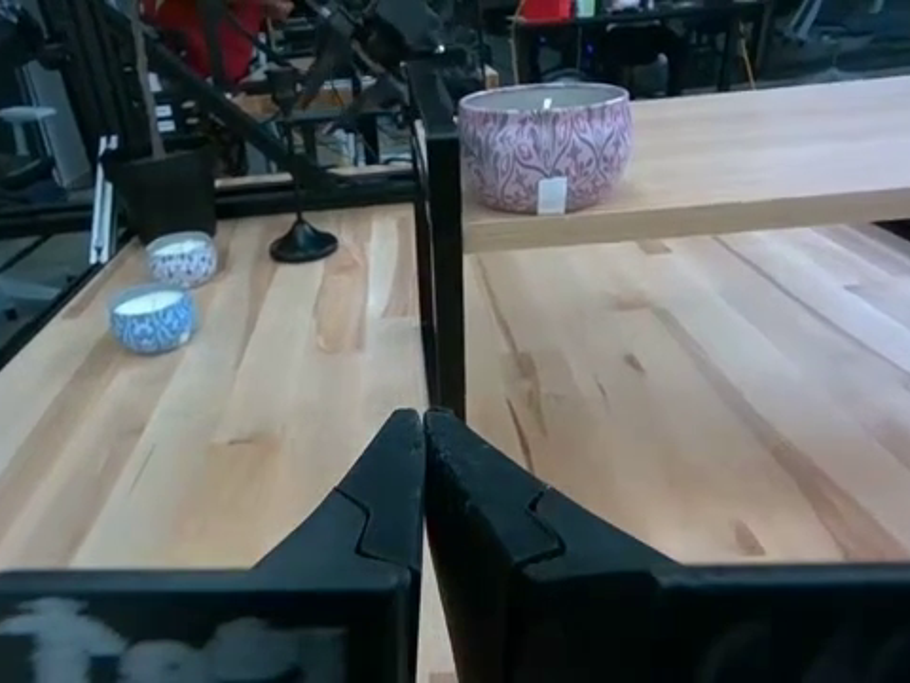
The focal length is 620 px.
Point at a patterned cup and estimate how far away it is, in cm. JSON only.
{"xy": [543, 131], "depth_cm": 19.9}
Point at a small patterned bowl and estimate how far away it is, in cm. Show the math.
Position in the image: (152, 310)
Edge pixels: (110, 319), (196, 319)
Size in pixels = 196 - 110 = 86 px
True size ≈ 6.1 cm
Distance from the camera = focal length · true size / size in pixels = 620 · 6.1 / 86 = 44.0 cm
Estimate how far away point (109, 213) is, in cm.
65.5
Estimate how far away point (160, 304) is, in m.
0.46
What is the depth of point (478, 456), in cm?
8.6
